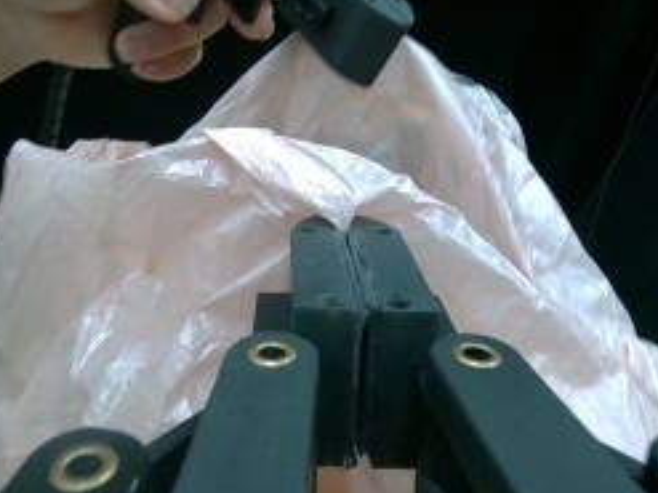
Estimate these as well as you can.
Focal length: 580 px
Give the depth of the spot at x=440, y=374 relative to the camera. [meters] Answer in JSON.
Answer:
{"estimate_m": 0.07}
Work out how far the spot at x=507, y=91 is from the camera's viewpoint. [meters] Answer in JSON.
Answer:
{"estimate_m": 1.73}
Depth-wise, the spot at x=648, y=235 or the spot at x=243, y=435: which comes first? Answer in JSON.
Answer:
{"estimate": "spot at x=243, y=435"}
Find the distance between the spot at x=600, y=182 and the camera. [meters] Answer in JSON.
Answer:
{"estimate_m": 1.77}
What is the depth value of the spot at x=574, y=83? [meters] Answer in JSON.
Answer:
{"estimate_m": 1.58}
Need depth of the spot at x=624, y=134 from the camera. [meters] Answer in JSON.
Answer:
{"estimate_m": 1.68}
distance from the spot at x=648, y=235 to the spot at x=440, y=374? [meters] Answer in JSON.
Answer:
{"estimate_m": 1.87}
